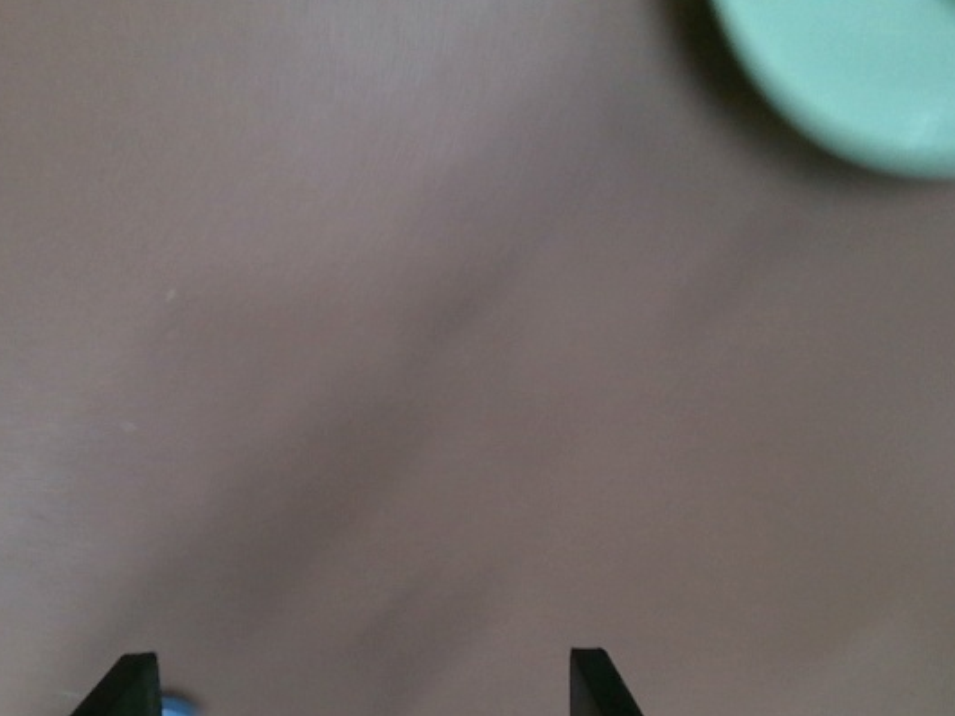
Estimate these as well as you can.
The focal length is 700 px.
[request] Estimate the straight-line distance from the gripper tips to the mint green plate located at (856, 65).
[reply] 257 millimetres.
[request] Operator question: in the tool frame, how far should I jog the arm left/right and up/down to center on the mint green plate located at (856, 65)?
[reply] 167 millimetres right and 170 millimetres up.
